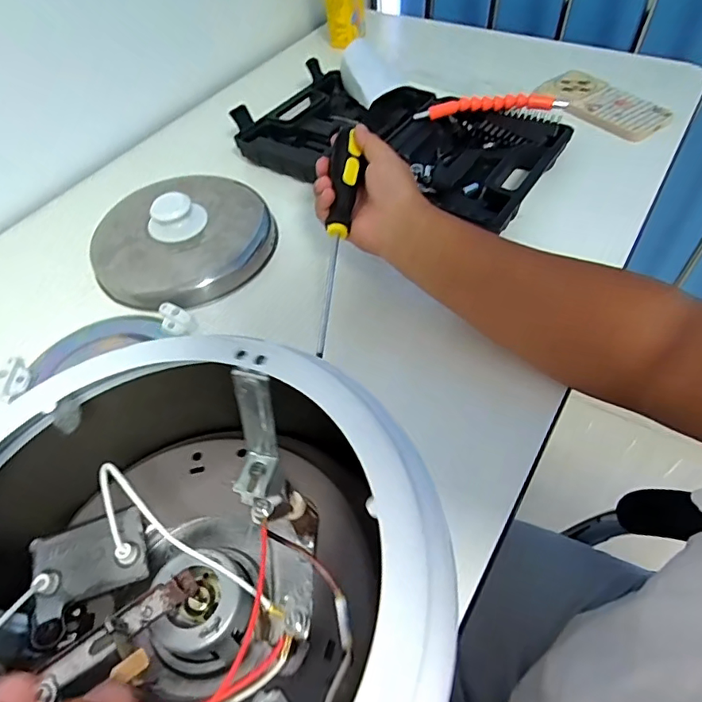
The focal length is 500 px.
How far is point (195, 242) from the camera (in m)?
0.473
